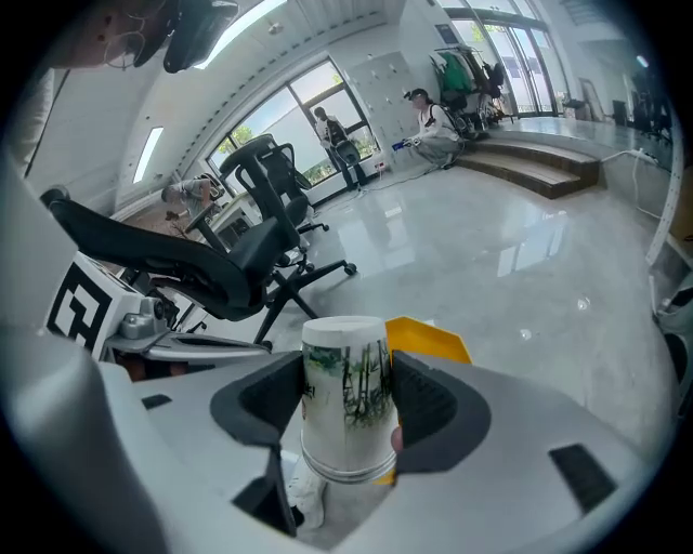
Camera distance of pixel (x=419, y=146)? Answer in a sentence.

It's roughly 1.55 m from the lens.

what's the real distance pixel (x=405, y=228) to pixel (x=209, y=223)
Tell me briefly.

Estimated: 1.92 m.

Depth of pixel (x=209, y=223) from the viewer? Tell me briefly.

1.42 m.

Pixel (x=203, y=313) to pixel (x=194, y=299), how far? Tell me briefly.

Estimated: 2.19 m.

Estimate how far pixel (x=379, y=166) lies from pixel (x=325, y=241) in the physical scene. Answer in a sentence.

That's roughly 2.05 m.

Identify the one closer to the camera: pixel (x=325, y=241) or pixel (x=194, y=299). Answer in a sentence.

Pretty sure it's pixel (x=194, y=299).

